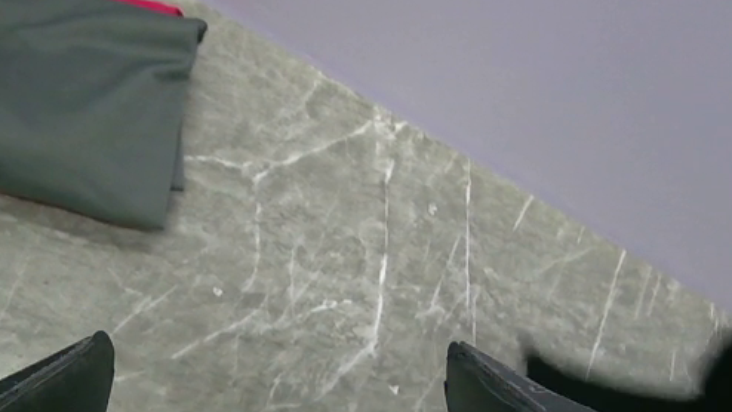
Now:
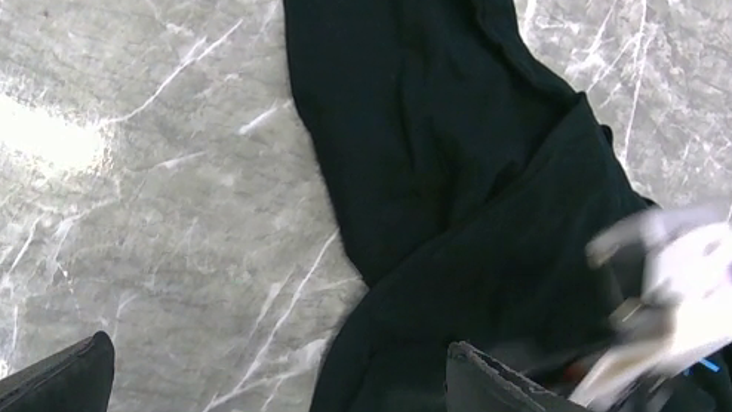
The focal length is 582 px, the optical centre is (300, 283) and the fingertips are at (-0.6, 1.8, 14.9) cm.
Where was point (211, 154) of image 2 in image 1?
[149, 372]
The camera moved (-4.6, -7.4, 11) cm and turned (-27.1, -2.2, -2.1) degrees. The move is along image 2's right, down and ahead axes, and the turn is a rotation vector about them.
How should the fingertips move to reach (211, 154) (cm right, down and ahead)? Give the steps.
In image 1: (149, 372)
Lens distortion: small
Without the rotation = (149, 372) rotated by (27.1, 2.2, 2.1) degrees = (169, 84)
Shift in y = 84 - 154 = -70 px
Pixels from centre = 84 - 283 = -199 px
Depth = (focal length * move down - pixels from centre * move ahead) / shift = (582 * (-7.4) - (-199) * 11) / (-70) = (-4306.8 - (-2189)) / (-70) = -2117.8 / (-70) = 30.3 cm
Right of the camera = (x - centre x) * depth / focal length = (211 - 300) * 30.3 / 582 = -4.6 cm
Down from the camera = (y - centre y) * depth / focal length = (154 - 283) * 30.3 / 582 = -6.7 cm
Offset = (right, down, depth) - fingertips = (-4.6, -6.7, 30.3) - (-0.6, 1.8, 14.9) = (-4.0, -8.5, 15.4) cm
Between the fingers? no
